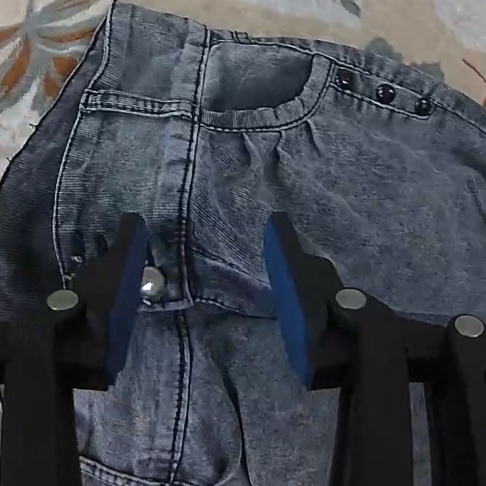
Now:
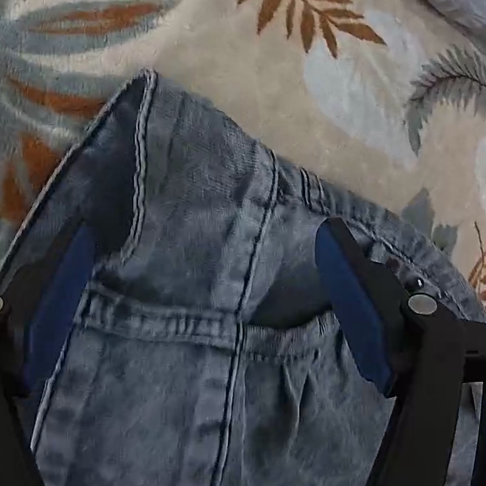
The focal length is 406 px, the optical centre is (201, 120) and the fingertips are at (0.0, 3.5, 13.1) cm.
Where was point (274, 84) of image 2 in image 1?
out of view
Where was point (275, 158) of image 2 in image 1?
[204, 25]
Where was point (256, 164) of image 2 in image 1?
[190, 27]
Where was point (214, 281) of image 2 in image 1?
[171, 86]
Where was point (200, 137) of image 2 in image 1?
[149, 21]
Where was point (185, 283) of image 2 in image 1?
[154, 90]
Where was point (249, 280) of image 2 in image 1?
[200, 84]
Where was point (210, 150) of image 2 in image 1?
[158, 26]
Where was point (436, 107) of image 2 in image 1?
out of view
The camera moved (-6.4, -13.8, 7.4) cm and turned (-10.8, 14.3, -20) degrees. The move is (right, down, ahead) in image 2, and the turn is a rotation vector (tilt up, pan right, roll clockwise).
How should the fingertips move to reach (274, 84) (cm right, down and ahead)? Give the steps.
Match in image 1: out of view, so can't triangulate
Depth ≈ 20.2 cm
Right of the camera = (x − centre x) × depth ÷ focal length = (274 − 201) × 20.2 ÷ 406 = 3.6 cm
Down from the camera = (y − centre y) × depth ÷ focal length = (84 − 120) × 20.2 ÷ 406 = -1.8 cm
From the fingertips = (right, down, depth) − fingertips = (3.6, -1.8, 20.2) − (0.0, 3.5, 13.1) = (3.6, -5.3, 7.1) cm
Between the fingers? no
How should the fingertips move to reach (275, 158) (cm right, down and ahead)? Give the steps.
Match in image 1: (204, 25)
Lens distortion: small
Corrected for the turn = (204, 25) rotated by (10.8, -14.3, 20) degrees = (149, -73)
Shift in y = -73 − 158 = -231 px
Pixels from centre = -73 − 120 = -193 px
Depth = (focal length × move down − pixels from centre × move ahead) ÷ shift = (406 × (-13.8) − (-193) × 7.4) ÷ (-231) = (-5602.8 − (-1428.2)) ÷ (-231) = -4174.6 ÷ (-231) = 18.1 cm
Right of the camera = (x − centre x) × depth ÷ focal length = (275 − 201) × 18.1 ÷ 406 = 3.3 cm
Down from the camera = (y − centre y) × depth ÷ focal length = (158 − 120) × 18.1 ÷ 406 = 1.7 cm
From the fingertips = (right, down, depth) − fingertips = (3.3, 1.7, 18.1) − (0.0, 3.5, 13.1) = (3.3, -1.8, 5.0) cm
Between the fingers? no
